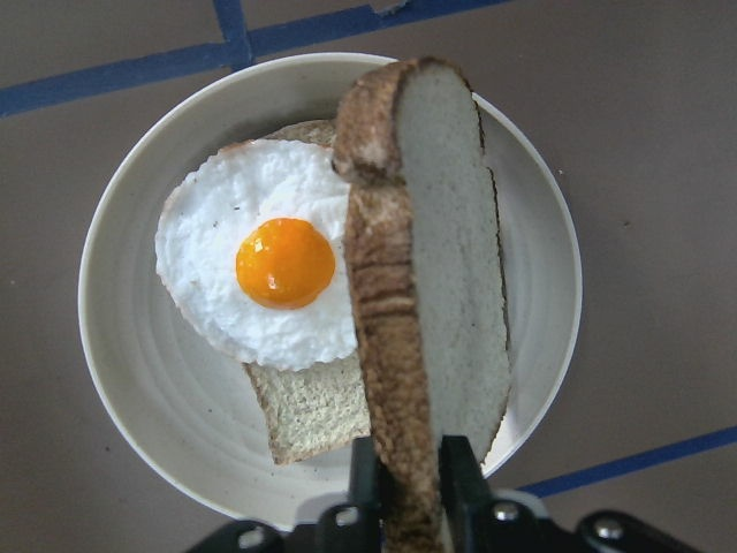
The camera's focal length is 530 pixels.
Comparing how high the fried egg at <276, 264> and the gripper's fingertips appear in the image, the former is higher.
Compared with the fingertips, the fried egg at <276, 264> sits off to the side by 5 cm left.
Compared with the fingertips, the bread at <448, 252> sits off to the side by 1 cm right.
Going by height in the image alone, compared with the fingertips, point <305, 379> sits higher.
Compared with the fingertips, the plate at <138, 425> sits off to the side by 11 cm left.
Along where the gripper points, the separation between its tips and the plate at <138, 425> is 6 cm.
